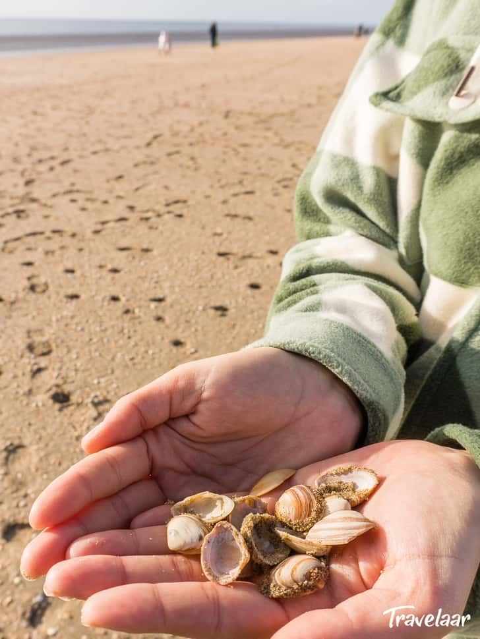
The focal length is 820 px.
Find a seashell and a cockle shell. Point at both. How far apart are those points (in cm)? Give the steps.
Seashell: at (339, 527), depth ≈ 44.0 cm
Cockle shell: at (295, 577), depth ≈ 41.6 cm
Difference in the image plane ≈ 3.2 cm
Depth difference = 44.0 - 41.6 = 2.4 cm
Distance = √(difference in the image plane² + depth difference²) = √(3.2² + 2.4²) = 4.0 cm
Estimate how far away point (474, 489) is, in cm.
42.6
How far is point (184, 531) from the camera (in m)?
0.45
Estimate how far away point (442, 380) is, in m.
0.50
